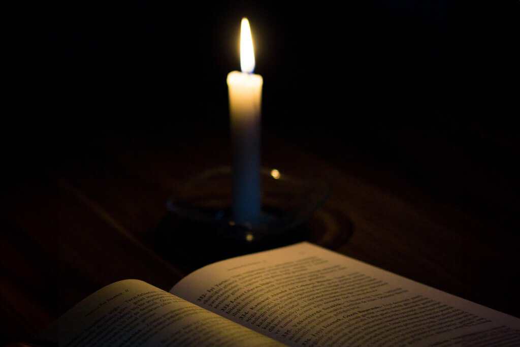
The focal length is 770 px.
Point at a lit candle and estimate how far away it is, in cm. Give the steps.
Position in the image: (246, 132)
Opposite edges: (244, 18), (246, 224)
Span in pixels = √((246 − 244)² + (224 − 18)²) = 206 px
Real span ≈ 13.2 cm
Depth = focal length × real span ÷ span in pixels = 770 × 13.2 ÷ 206 = 49.3 cm
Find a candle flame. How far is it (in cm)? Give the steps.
Position in the image: (246, 48)
Opposite edges: (244, 18), (248, 72)
Span in pixels = √((248 − 244)² + (72 − 18)²) = 54 px
Real span ≈ 3.5 cm
Depth = focal length × real span ÷ span in pixels = 770 × 3.5 ÷ 54 = 49.9 cm
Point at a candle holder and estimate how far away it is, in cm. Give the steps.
Position in the image: (273, 202)
Opposite edges: (167, 203), (326, 197)
Span in pixels = √((326 − 167)² + (203 − 197)²) = 159 px
Real span ≈ 11.4 cm
Depth = focal length × real span ÷ span in pixels = 770 × 11.4 ÷ 159 = 55.2 cm
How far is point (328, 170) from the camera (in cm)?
61.0
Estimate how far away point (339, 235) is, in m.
0.52
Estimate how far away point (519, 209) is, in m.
0.54
